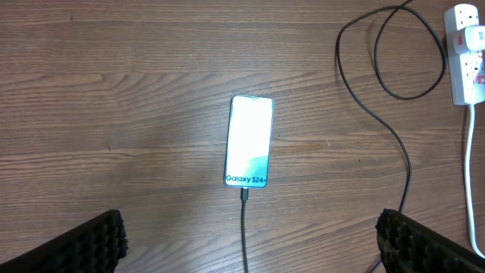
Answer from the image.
- How far does the phone at (251,108) sit from the gripper fingertips, in centimeters? Reply in plain English.
- From the end effector fingertips to the phone at (251,108) it is 35.0 cm.
